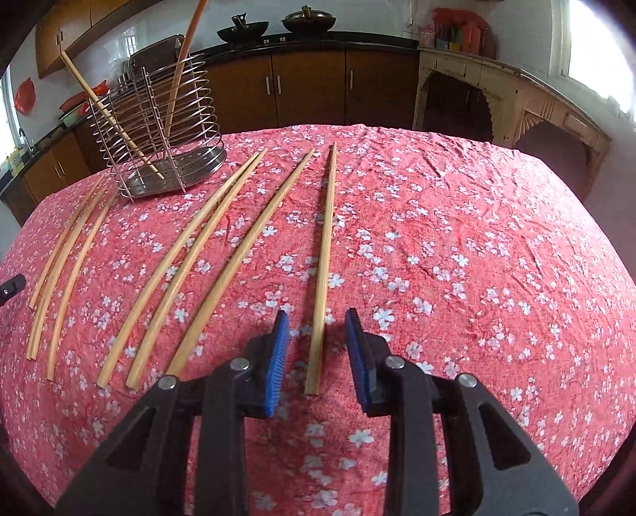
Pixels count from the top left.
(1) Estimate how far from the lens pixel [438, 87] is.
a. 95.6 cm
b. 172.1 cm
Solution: a. 95.6 cm
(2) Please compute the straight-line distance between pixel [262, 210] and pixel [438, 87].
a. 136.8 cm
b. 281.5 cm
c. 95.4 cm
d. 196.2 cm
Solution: a. 136.8 cm
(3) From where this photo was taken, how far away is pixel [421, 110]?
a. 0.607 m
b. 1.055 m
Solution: b. 1.055 m
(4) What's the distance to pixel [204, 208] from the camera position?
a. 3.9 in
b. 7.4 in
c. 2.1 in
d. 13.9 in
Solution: b. 7.4 in
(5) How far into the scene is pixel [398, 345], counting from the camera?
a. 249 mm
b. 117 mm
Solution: b. 117 mm
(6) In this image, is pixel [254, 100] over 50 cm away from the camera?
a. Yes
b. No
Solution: a. Yes
